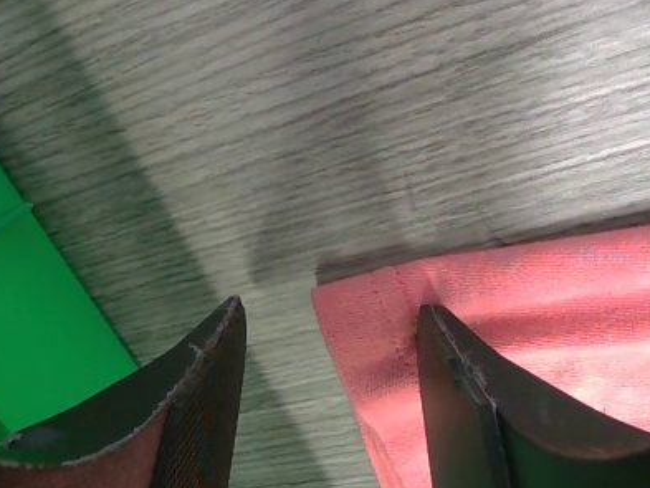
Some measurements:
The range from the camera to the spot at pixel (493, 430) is seventy-eight millimetres.
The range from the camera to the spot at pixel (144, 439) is seventy-four millimetres.
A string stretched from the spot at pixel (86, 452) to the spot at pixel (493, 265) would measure ninety-eight millimetres.
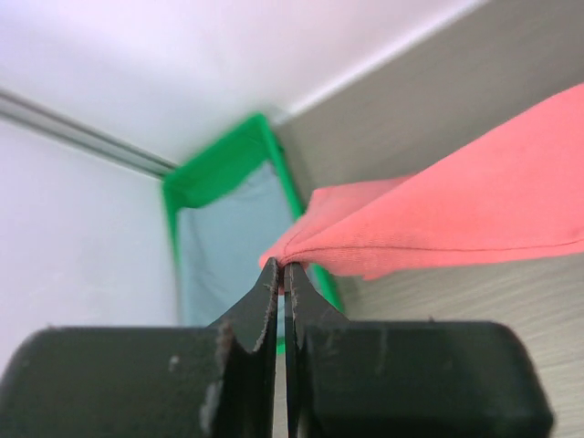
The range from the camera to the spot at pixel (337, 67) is five hundred eighty-one millimetres.
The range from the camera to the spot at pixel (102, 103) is five hundred twelve millimetres.
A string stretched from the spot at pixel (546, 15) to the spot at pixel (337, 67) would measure two hundred eighty-six millimetres.
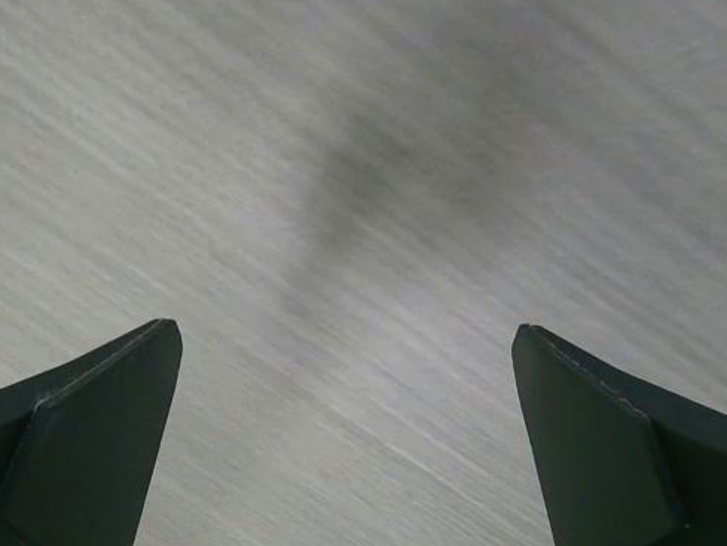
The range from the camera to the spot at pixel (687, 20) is two hundred ten millimetres.
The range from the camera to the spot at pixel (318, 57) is two hundred twenty-four millimetres.
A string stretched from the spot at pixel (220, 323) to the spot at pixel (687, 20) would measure two hundred nineteen millimetres.
